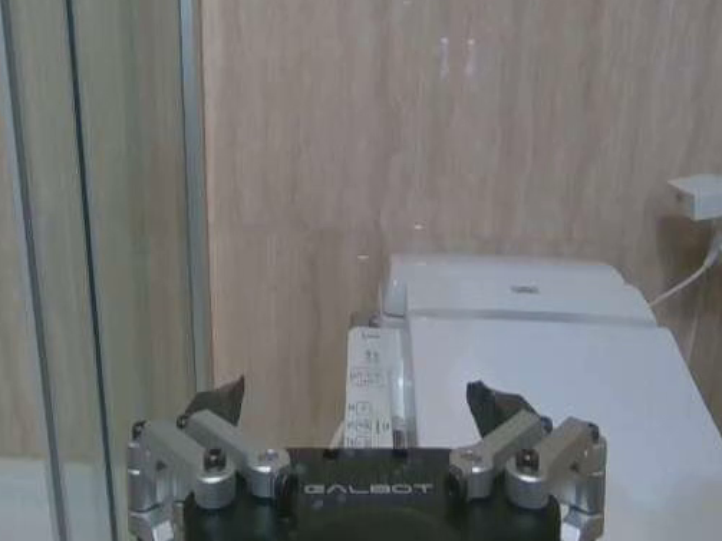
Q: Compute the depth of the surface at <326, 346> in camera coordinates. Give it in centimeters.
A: 100.6 cm.
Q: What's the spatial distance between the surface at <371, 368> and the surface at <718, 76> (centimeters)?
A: 77.9 cm.
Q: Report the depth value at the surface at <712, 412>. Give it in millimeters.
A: 990 mm.
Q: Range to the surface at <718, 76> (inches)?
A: 35.0 in.
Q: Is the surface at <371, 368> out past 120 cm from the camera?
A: No.
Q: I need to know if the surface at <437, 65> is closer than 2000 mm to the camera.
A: Yes.
